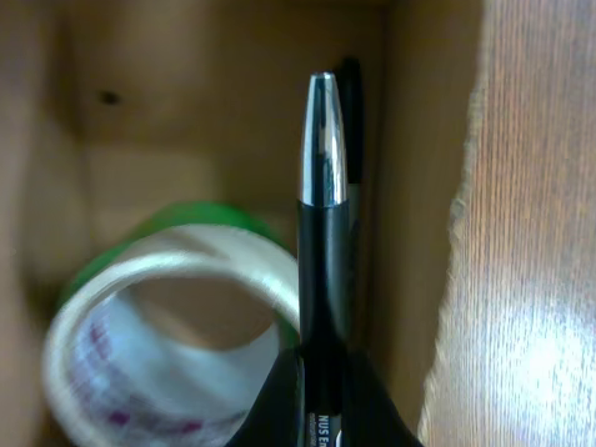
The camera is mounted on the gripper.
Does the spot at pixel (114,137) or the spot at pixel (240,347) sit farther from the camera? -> The spot at pixel (240,347)
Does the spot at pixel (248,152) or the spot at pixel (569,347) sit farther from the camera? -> The spot at pixel (569,347)
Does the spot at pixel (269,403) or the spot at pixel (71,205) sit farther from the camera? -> The spot at pixel (71,205)
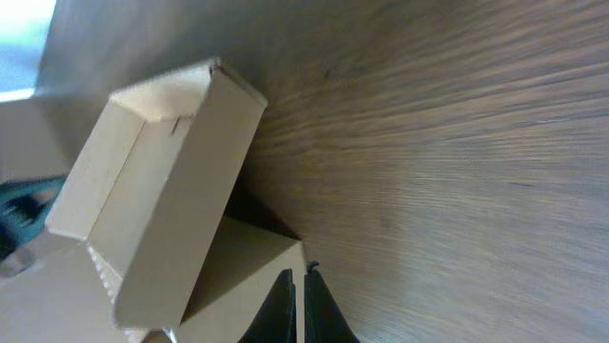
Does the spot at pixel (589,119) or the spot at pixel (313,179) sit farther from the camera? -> The spot at pixel (313,179)
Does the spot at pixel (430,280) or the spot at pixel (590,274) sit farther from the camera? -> The spot at pixel (430,280)
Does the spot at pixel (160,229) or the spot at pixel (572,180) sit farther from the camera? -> The spot at pixel (160,229)
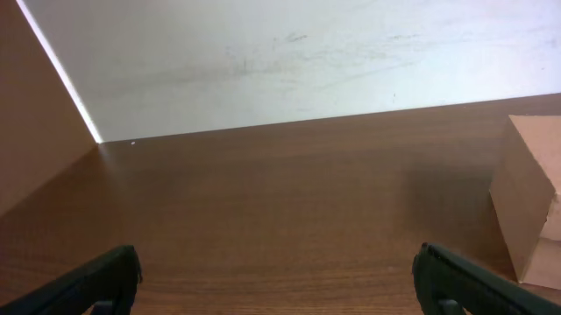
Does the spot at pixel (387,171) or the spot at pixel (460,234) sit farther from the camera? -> The spot at pixel (387,171)
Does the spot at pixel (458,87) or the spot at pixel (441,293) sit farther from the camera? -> The spot at pixel (458,87)
